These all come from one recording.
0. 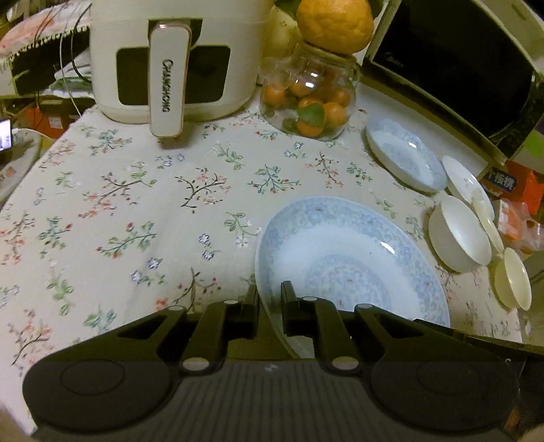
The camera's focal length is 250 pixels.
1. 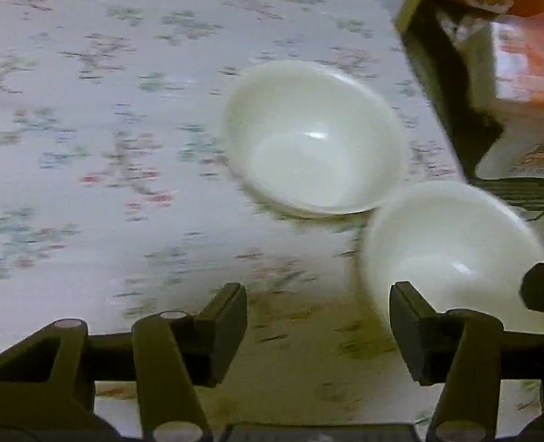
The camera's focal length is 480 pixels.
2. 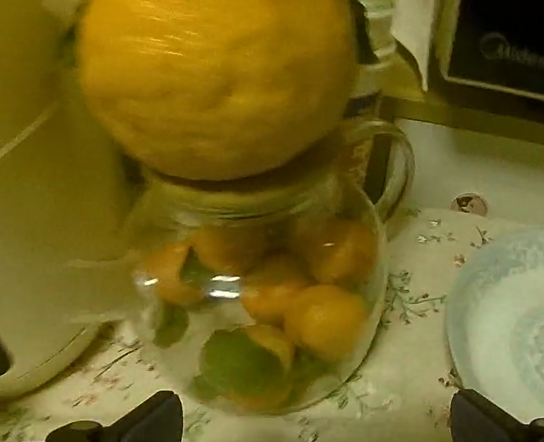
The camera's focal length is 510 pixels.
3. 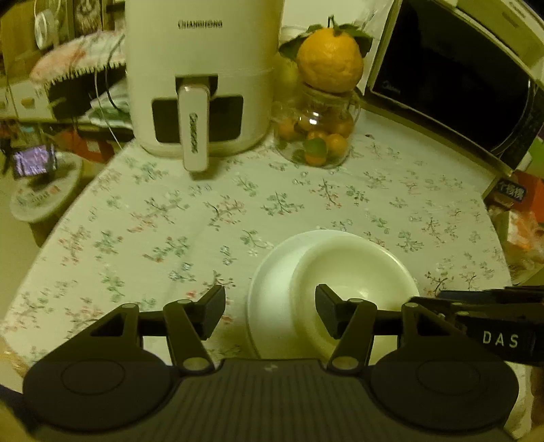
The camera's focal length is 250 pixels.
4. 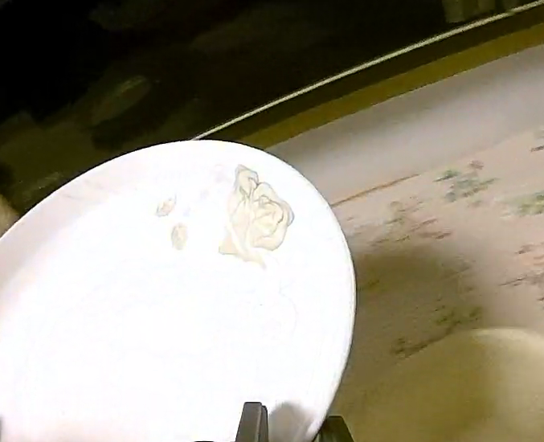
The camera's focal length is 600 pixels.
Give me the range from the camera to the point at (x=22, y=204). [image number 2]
20.2 centimetres
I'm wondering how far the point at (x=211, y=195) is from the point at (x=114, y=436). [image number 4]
8.8 centimetres
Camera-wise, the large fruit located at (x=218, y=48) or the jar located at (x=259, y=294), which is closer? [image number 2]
the large fruit
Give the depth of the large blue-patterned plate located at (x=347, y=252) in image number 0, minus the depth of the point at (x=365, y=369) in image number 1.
-3.3 centimetres
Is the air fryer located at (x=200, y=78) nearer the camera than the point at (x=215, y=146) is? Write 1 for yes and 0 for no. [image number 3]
1
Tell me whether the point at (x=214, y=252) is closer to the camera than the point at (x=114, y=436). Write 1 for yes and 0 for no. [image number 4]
0
